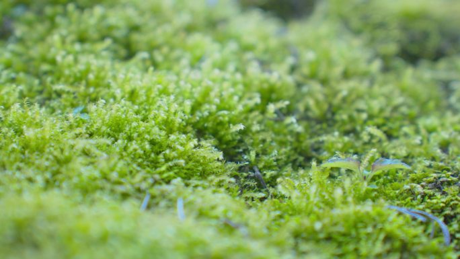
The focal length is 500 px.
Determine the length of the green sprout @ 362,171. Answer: ~2.5 centimetres.
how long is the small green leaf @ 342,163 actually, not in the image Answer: ~1.1 centimetres.
